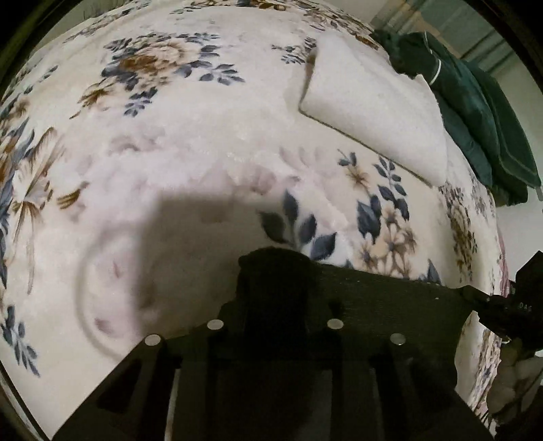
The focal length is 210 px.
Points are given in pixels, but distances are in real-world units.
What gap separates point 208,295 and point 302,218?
9.0cm

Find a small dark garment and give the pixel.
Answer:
(390, 299)

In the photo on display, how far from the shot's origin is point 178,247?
0.124 m

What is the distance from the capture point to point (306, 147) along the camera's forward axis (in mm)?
188

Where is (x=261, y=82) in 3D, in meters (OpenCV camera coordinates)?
(-0.013, -0.165, 0.191)

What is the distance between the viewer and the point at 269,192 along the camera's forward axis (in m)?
0.159

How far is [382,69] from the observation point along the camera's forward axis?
0.223 m

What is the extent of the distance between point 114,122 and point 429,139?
0.372 metres

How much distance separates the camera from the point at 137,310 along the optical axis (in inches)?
3.99

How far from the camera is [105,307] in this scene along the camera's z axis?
0.298 feet

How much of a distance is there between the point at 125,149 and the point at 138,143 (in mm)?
12

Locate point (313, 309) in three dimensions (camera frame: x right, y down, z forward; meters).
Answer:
(0.019, 0.037, 0.089)

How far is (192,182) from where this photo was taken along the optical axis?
0.456 feet

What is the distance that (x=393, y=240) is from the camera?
0.190 m

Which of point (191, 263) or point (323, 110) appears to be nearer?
point (191, 263)

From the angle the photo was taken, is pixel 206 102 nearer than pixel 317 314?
No

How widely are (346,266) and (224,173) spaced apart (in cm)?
12.3

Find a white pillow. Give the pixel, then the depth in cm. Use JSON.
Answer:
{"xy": [373, 105], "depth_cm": 19.4}

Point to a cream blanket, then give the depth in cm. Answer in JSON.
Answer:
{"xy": [210, 142], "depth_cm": 15.2}

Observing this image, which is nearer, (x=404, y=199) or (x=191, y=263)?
(x=191, y=263)
